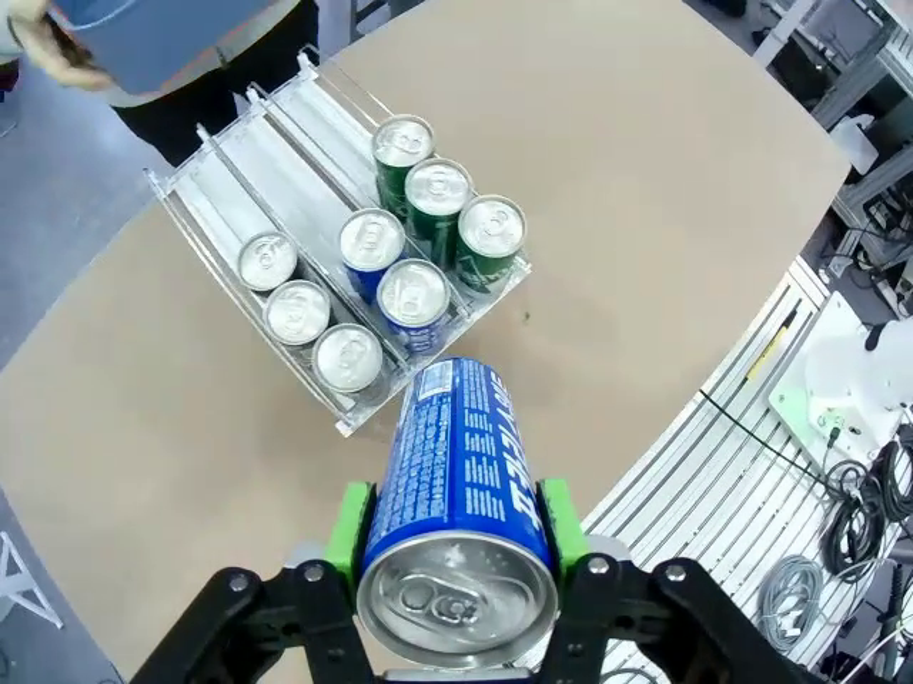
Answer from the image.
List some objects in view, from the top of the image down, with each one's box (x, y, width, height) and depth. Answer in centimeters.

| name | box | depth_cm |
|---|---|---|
| green soda can | [372, 115, 63, 106] | 39.6 |
| green soda can | [405, 158, 69, 111] | 38.7 |
| green soda can | [455, 195, 71, 97] | 38.2 |
| silver can | [237, 232, 63, 62] | 38.9 |
| silver can | [264, 281, 68, 70] | 38.0 |
| silver can | [312, 323, 73, 77] | 37.5 |
| coiled black cable | [820, 476, 67, 108] | 58.9 |
| coiled gray cable | [758, 556, 67, 98] | 58.3 |

